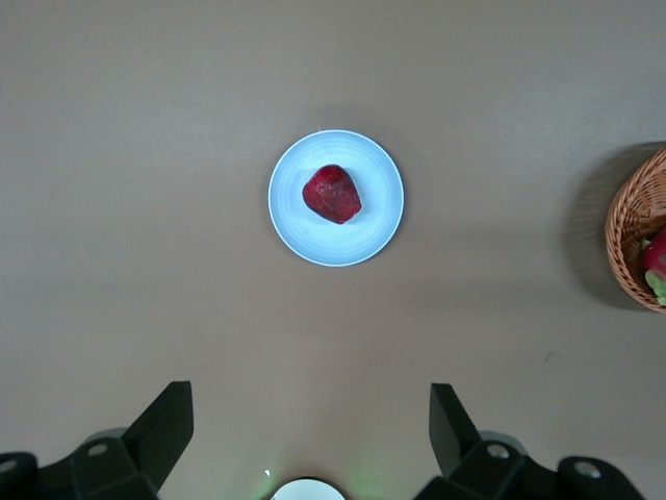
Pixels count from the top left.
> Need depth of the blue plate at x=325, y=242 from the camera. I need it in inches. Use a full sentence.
In camera coordinates, the blue plate at x=325, y=242 has a depth of 24.3 in.
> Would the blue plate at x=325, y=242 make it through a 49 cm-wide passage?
yes
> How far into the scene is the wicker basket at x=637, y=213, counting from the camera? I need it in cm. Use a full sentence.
Seen from the camera, the wicker basket at x=637, y=213 lies at a depth of 55.7 cm.
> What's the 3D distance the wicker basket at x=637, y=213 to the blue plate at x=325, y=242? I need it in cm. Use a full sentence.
The wicker basket at x=637, y=213 and the blue plate at x=325, y=242 are 44.2 cm apart.
